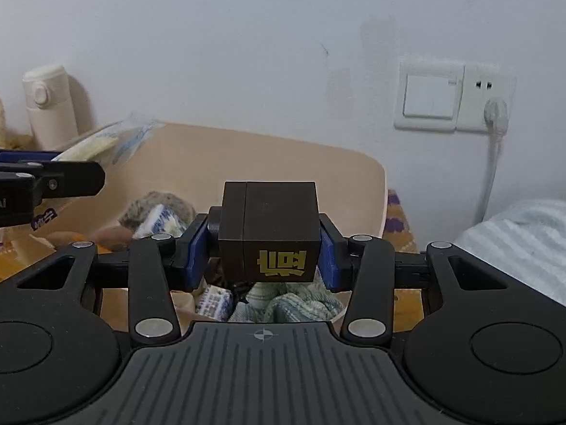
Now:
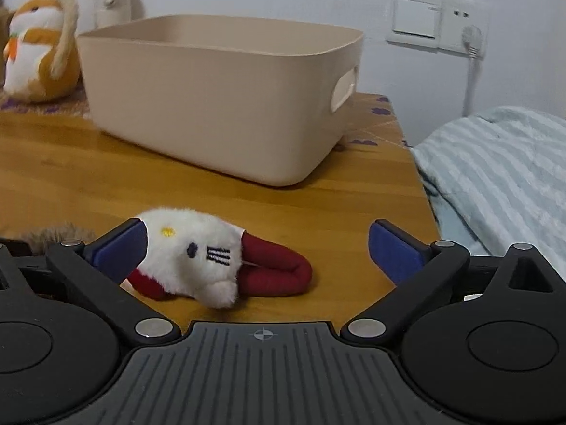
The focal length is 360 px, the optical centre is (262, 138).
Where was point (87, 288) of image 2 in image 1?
on the gripper
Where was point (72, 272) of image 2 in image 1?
on the gripper
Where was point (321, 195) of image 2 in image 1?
hidden
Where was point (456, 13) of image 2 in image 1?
[478, 85]
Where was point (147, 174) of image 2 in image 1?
hidden
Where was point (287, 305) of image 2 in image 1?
out of view
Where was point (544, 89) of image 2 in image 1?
out of view
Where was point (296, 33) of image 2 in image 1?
[286, 153]
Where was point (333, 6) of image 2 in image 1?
[327, 89]
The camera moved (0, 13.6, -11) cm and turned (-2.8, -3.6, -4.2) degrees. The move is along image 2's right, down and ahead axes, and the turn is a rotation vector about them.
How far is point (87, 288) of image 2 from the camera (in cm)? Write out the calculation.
Match in image 1: it moves with the camera, so can't triangulate
Estimated depth ~ 6.6 cm
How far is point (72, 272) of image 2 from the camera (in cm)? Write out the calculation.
Match in image 1: it moves with the camera, so can't triangulate
Estimated depth ~ 7.1 cm
